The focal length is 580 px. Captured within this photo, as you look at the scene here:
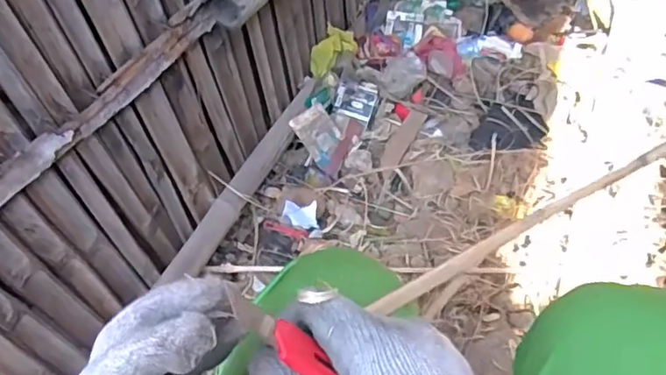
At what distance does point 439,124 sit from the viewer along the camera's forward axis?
3.434ft

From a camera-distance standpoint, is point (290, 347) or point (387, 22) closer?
point (290, 347)

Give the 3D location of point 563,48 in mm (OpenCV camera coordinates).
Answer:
(443, -266, 1111)

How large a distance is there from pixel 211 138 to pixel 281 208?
184mm

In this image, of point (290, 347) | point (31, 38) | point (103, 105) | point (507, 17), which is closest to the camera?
point (290, 347)

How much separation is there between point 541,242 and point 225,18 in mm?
574

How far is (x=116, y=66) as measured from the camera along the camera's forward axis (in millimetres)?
678

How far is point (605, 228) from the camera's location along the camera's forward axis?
0.894 meters

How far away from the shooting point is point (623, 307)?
36.9cm

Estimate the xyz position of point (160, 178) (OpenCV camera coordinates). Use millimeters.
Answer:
(-237, -13, 797)

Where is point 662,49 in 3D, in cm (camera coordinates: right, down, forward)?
(63.4, -26.6, 111.5)

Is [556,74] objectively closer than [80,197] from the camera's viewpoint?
No

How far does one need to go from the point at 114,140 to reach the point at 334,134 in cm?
43.0

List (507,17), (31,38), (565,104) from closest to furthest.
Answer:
(31,38)
(565,104)
(507,17)

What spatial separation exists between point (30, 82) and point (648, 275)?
2.738 feet

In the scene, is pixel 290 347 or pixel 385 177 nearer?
pixel 290 347

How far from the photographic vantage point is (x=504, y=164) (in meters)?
0.961

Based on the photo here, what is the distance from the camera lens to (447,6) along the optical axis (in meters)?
1.227

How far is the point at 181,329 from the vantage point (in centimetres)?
24.6

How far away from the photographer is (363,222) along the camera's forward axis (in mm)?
978

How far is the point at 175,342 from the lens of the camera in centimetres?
24.4

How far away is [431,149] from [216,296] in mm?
804

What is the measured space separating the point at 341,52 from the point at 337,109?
0.105 meters
